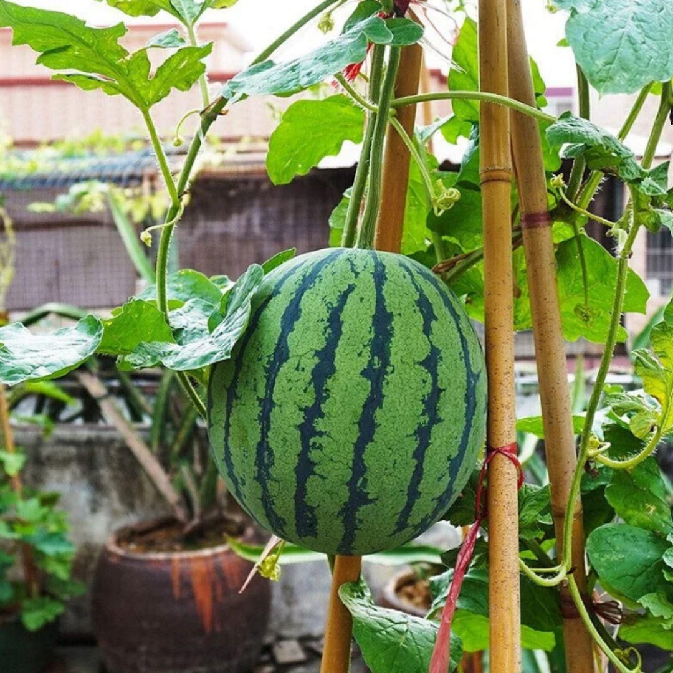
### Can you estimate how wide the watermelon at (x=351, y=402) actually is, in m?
0.195 m

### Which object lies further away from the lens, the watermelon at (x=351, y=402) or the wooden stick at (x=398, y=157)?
the wooden stick

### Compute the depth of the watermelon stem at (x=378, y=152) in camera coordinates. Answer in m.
0.899 m

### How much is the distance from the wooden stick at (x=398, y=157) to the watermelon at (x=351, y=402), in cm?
24.7 cm

